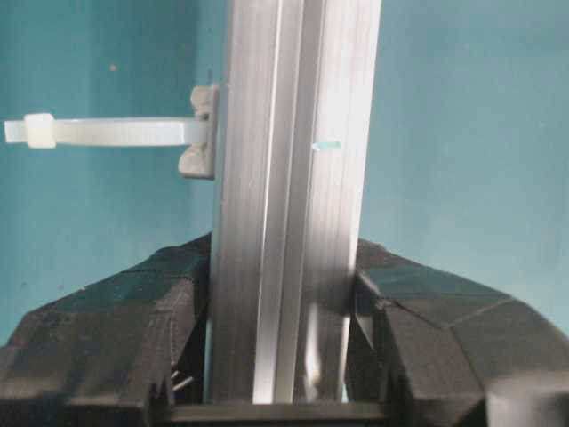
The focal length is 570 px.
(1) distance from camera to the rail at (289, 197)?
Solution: 11.4 cm
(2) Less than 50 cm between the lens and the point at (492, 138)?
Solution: yes
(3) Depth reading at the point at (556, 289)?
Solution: 32.4 cm
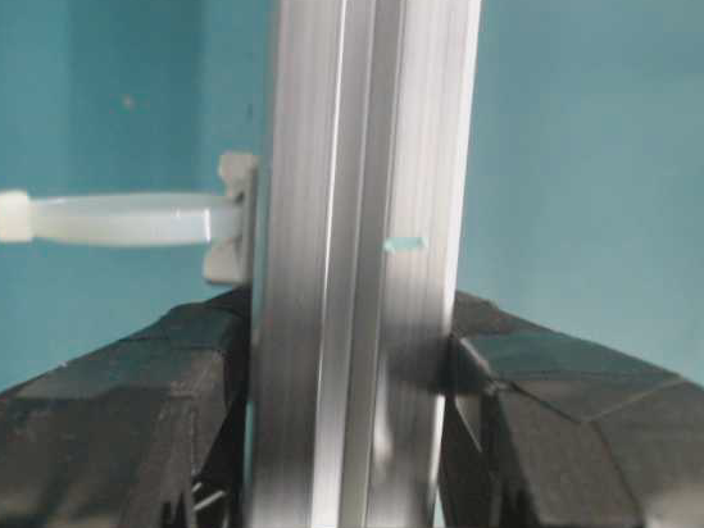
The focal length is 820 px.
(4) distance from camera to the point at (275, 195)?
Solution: 11.4 cm
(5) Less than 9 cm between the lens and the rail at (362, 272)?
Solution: no
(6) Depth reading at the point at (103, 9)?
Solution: 31.9 cm
